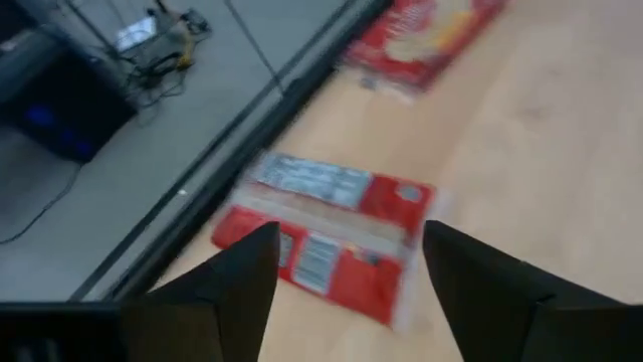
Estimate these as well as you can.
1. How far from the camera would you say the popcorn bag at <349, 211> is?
About 24.7 cm.
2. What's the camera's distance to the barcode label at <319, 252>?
Around 23.6 cm.
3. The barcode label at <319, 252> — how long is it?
I'd guess 3.8 cm.
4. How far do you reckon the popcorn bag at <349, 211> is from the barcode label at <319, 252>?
~3.8 cm
